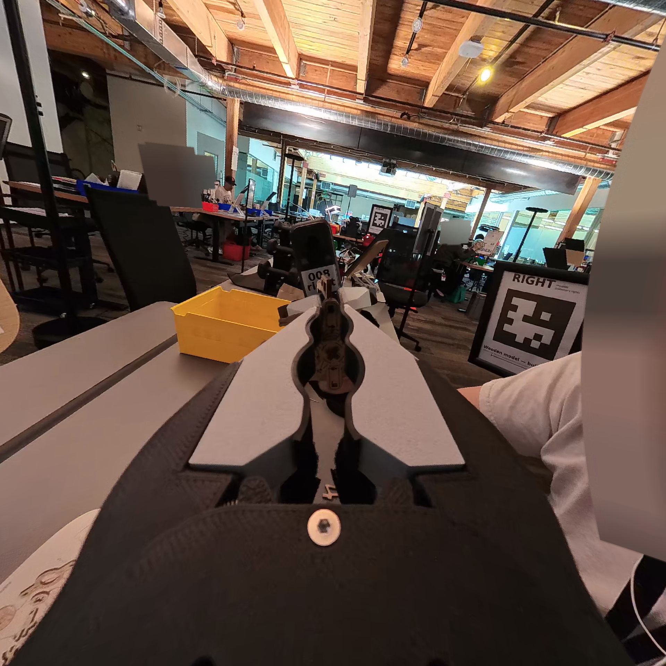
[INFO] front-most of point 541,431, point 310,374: point 310,374
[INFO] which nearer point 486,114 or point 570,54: point 570,54
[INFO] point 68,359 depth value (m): 0.51
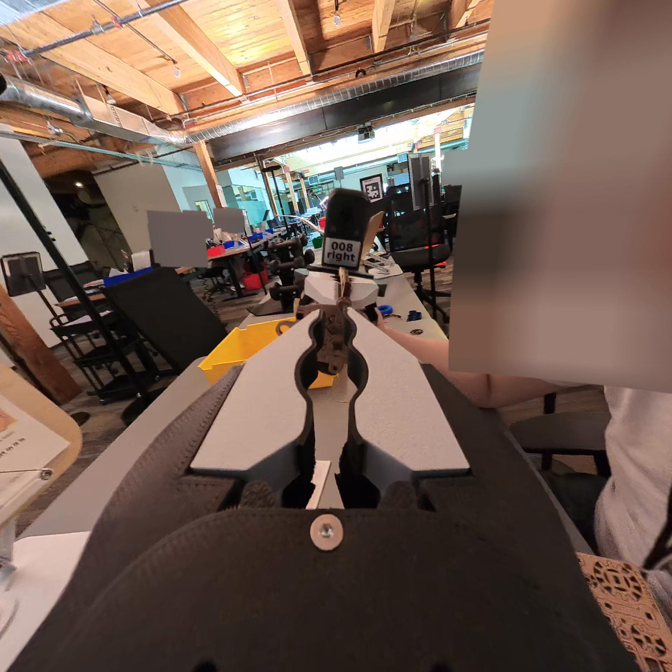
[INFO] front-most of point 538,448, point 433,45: point 538,448
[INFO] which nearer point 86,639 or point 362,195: point 86,639
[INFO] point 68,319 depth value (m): 2.43
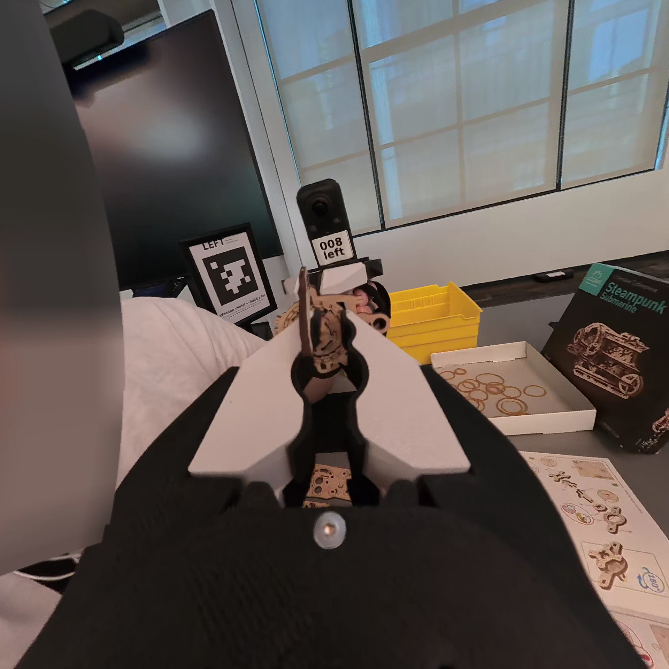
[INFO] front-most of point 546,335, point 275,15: point 546,335
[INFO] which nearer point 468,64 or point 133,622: point 133,622
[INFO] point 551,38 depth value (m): 2.13
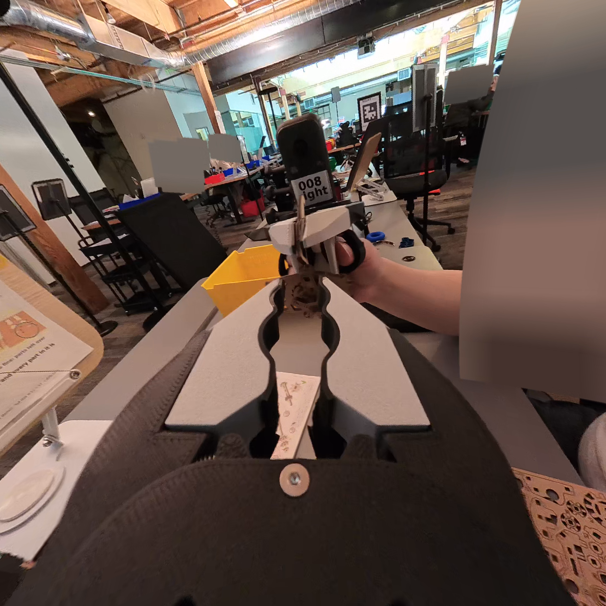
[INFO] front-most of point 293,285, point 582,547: point 293,285
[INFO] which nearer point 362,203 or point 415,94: point 362,203
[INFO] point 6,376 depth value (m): 0.30
